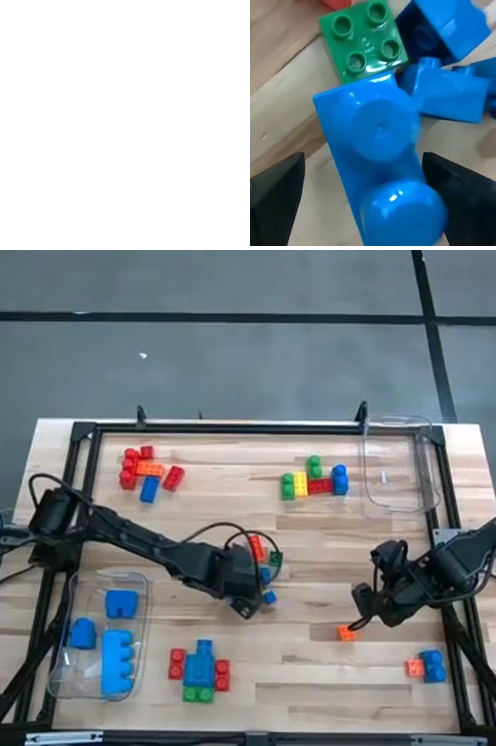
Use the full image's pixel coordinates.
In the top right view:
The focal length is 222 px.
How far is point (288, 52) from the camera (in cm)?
11.0
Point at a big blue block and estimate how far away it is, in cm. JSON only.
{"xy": [375, 154], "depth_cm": 6.6}
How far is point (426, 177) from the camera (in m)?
0.100
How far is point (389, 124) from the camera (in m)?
0.065
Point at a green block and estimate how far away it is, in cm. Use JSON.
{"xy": [363, 37], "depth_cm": 8.9}
